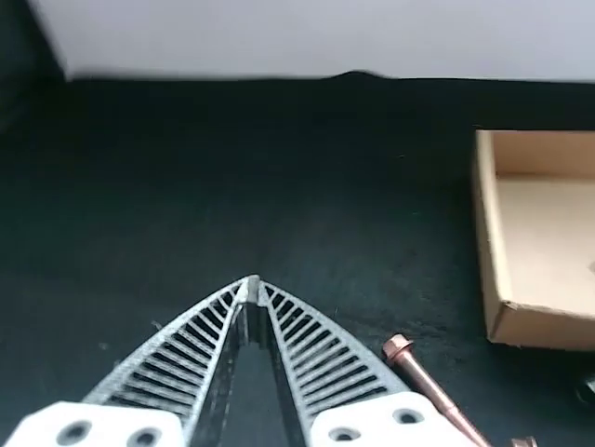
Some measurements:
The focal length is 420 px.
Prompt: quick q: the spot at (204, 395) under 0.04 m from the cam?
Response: No

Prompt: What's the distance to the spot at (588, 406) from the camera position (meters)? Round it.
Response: 0.24

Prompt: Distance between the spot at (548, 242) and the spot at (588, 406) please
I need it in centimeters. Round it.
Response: 12

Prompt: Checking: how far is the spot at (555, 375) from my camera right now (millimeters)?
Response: 254

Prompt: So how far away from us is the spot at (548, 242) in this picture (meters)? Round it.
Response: 0.32

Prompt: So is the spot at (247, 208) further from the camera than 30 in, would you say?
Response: No

